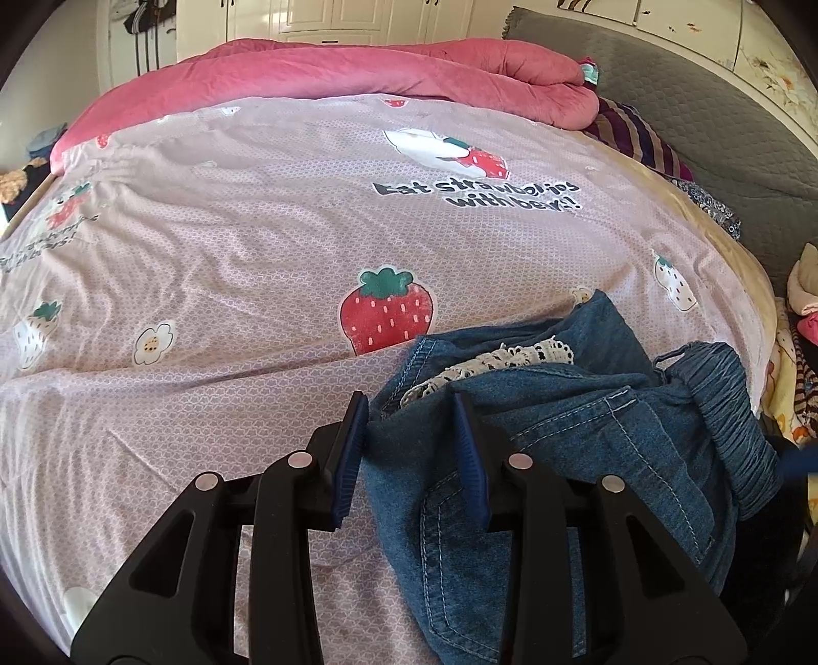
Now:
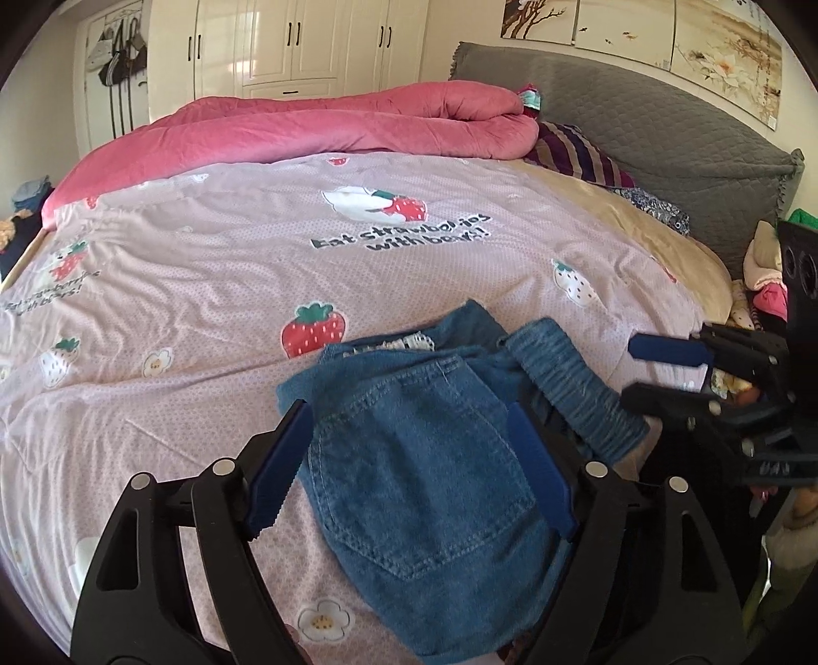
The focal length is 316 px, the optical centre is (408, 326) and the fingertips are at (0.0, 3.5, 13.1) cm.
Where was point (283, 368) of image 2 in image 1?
[348, 369]
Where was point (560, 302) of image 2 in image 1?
[663, 302]
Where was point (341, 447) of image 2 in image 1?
[475, 531]
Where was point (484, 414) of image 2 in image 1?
[665, 477]
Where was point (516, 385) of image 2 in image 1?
[683, 428]
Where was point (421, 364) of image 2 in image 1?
[577, 397]
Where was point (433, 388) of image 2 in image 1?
[603, 437]
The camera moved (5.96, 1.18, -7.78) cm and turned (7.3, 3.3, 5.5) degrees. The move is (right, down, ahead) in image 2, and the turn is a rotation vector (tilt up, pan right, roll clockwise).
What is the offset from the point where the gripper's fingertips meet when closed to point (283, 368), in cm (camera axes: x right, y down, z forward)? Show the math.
Match in image 1: (348, 369)
Lens distortion: too large to triangulate
Depth ≈ 22.6 cm
Right of the camera ≈ -9.5 cm
Down from the camera ≈ 3.2 cm
From the fingertips = (right, down, depth) - fingertips = (-9.5, 3.2, 22.6) - (0.0, 3.5, 13.1) = (-9.5, -0.3, 9.5) cm
Would closing now pinch that exact spot? no
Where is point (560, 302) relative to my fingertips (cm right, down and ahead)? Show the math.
Match in image 1: (663, 302)
Lens distortion: too large to triangulate
Depth ≈ 32.1 cm
Right of the camera ≈ 16.9 cm
Down from the camera ≈ -2.7 cm
From the fingertips = (right, down, depth) - fingertips = (16.9, -2.7, 32.1) - (0.0, 3.5, 13.1) = (16.9, -6.2, 19.0) cm
Would closing now pinch that exact spot? no
